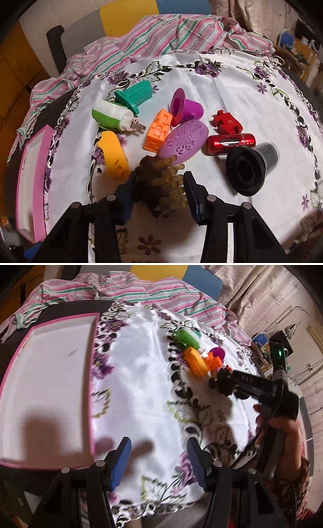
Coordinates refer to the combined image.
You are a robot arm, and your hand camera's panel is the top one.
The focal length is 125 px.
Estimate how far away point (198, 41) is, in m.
0.361
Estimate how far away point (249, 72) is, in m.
0.241
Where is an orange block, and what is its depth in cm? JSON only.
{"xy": [158, 132], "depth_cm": 13.9}
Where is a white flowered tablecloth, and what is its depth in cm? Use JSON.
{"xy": [232, 84], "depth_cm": 22.0}
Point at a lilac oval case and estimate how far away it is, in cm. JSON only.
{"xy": [184, 140], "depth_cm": 14.3}
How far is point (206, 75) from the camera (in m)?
0.243
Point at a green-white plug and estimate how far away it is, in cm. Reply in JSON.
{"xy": [110, 117], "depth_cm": 16.0}
